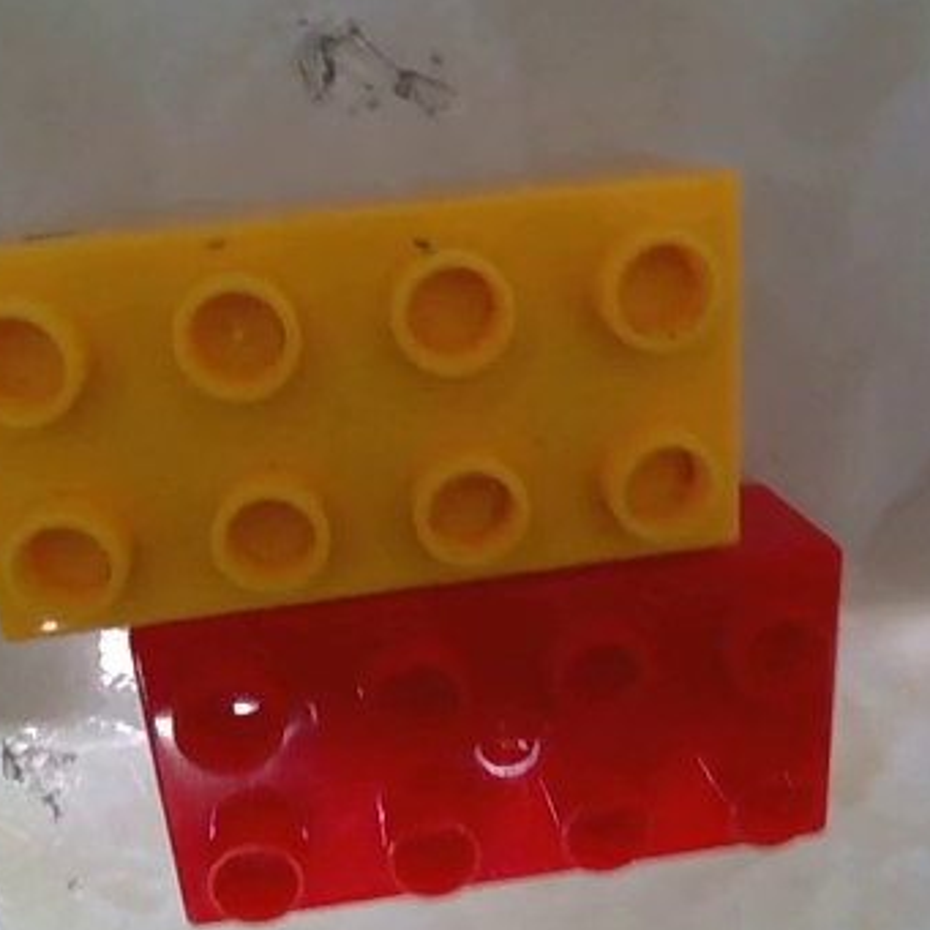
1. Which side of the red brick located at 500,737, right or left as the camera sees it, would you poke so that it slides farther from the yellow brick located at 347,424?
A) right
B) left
B
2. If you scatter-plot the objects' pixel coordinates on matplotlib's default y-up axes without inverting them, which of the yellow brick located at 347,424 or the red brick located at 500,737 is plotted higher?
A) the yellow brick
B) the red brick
B
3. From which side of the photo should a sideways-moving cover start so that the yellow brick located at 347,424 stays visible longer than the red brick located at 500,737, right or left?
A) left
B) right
B
